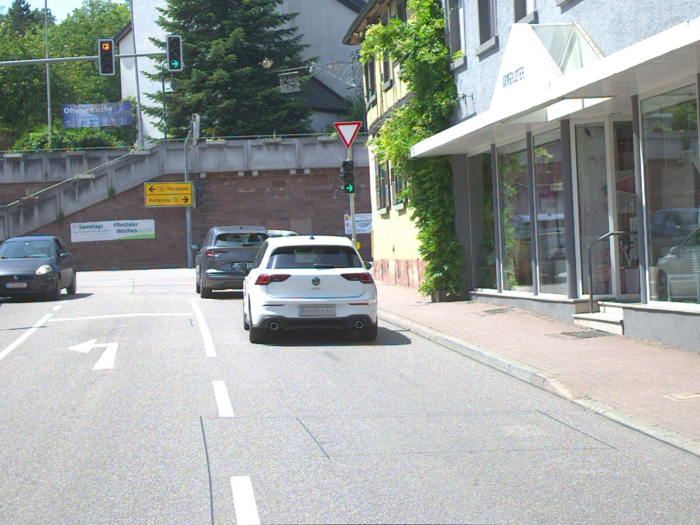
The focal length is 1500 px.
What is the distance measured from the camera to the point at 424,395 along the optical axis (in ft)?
45.9

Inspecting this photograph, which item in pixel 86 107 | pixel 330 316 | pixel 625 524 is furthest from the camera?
pixel 86 107

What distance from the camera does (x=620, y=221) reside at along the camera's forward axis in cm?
2050

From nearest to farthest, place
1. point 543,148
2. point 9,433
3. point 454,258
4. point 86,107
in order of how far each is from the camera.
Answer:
point 9,433, point 543,148, point 454,258, point 86,107

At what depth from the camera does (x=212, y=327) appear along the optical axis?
77.6ft

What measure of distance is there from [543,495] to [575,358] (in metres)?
7.45

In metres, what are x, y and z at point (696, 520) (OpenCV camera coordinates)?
(1.83, 1.35, 7.91)

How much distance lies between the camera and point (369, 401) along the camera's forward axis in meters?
13.5

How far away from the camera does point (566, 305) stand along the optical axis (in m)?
21.0

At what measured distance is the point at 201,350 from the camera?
19.3m

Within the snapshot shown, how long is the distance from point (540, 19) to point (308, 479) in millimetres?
12907

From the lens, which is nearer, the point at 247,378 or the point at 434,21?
the point at 247,378

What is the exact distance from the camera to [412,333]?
2199 centimetres

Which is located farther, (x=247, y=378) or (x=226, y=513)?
(x=247, y=378)

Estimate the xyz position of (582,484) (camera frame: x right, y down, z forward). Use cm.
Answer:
(140, 133, 901)

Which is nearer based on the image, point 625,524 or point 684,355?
point 625,524

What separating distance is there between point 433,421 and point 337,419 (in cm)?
82

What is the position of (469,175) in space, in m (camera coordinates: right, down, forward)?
(2.11, -1.54, 26.48)

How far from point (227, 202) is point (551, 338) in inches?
1814

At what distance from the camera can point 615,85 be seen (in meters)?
15.8

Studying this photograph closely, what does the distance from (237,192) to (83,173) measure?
280 inches

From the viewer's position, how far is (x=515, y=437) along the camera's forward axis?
11169 millimetres

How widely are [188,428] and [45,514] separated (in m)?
3.46
